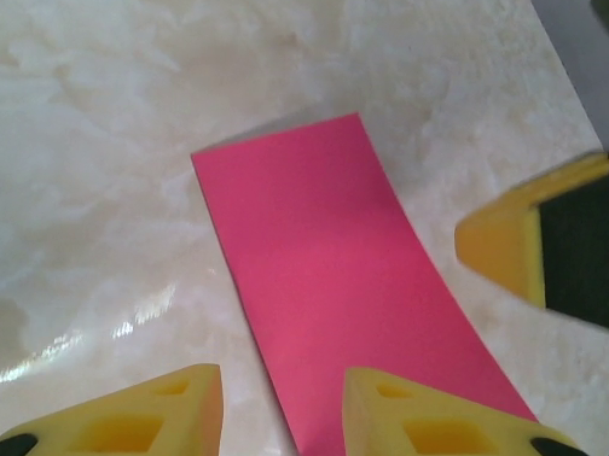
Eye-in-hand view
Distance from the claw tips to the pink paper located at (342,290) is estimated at 15 cm.
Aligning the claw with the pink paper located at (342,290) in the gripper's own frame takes 3 cm to the right and 7 cm down.
